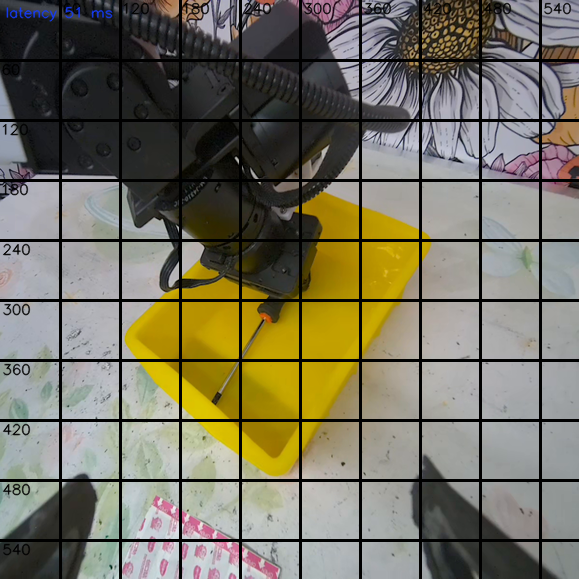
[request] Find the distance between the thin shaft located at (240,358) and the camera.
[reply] 33.5 cm
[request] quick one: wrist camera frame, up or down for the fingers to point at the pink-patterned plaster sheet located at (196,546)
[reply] down
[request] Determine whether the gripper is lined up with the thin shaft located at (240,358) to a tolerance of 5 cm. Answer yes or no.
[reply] no
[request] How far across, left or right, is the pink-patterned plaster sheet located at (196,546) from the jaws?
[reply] 4.4 cm to the left
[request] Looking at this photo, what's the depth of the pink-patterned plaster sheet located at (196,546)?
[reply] 25.9 cm
